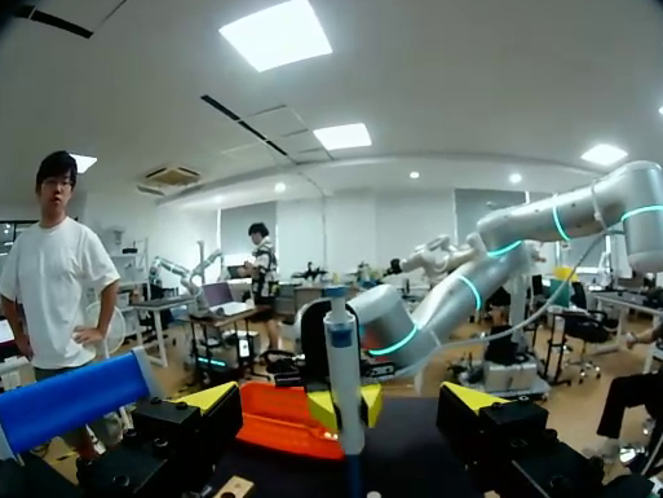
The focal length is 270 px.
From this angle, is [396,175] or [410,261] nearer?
[410,261]

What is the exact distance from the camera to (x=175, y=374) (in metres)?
2.40

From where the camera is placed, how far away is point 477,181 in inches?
173.49

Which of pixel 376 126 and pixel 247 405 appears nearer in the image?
pixel 247 405

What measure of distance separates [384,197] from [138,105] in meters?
4.50

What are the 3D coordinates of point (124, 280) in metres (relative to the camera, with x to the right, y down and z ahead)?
(-3.687, 0.408, 3.859)

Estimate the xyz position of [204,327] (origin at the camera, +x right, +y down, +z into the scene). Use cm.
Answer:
(-101.7, 60.1, 196.0)

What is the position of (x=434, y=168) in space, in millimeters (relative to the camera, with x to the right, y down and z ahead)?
(1595, -1295, 3975)

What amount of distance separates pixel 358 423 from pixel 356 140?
338.6 centimetres

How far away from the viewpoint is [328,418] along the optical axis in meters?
0.19

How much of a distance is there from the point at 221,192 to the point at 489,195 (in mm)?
5121

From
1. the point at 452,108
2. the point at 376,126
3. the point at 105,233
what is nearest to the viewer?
the point at 452,108

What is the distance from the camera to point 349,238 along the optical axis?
214.33 inches

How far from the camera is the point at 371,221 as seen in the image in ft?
17.55

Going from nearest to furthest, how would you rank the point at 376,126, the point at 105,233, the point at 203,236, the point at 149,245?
the point at 376,126 < the point at 105,233 < the point at 149,245 < the point at 203,236

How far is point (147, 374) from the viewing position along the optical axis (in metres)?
0.31

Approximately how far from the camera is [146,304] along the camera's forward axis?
268.7cm

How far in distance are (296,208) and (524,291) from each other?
4627 mm

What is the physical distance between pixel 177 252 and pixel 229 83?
14.385 ft

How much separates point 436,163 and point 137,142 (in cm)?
395.6

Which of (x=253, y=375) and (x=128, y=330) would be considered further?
(x=128, y=330)

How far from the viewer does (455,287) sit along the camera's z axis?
1.707 ft

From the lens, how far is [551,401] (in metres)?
1.42
